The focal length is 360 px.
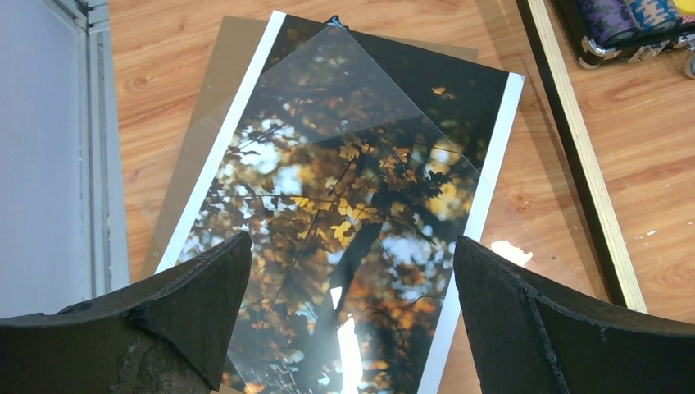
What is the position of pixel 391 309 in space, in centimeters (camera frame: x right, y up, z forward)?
(3.5, -10.3, 33.5)

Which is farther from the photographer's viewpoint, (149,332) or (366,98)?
(366,98)

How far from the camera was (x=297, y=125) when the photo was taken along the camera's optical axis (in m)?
0.386

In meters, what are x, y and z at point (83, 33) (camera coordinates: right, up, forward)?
(-0.387, 0.239, 0.501)

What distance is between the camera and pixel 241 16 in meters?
0.451

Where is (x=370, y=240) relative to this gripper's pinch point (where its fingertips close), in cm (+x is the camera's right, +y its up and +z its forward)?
(1.8, -2.2, 20.3)

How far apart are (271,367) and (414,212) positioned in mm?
201

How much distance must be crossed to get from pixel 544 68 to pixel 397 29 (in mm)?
174

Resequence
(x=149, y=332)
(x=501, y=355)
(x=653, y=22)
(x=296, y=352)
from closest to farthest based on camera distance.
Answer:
(x=149, y=332), (x=501, y=355), (x=296, y=352), (x=653, y=22)

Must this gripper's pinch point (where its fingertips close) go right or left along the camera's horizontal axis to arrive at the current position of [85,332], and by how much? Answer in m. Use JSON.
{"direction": "left", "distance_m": 0.042}

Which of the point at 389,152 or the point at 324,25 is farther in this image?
the point at 324,25

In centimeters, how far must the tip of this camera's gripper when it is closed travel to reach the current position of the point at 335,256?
20.6

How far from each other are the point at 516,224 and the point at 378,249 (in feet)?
0.463

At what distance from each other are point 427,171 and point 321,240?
0.129 metres

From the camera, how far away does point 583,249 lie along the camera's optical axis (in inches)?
13.47

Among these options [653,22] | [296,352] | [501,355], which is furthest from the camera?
[653,22]

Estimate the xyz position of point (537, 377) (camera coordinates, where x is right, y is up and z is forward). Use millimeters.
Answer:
(43, -41, 82)

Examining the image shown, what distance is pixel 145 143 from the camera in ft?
1.356

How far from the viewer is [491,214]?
359 mm

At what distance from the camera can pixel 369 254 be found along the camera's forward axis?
0.350 meters

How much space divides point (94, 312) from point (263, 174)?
1.032 ft

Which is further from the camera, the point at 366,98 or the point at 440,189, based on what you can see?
the point at 366,98

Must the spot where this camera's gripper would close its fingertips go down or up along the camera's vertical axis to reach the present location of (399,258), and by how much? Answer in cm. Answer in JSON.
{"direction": "down", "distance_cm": 3.9}

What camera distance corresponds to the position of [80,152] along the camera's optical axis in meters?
0.465

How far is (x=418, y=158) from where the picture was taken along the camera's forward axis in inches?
14.50

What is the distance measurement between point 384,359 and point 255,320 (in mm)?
129

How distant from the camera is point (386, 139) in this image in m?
0.376
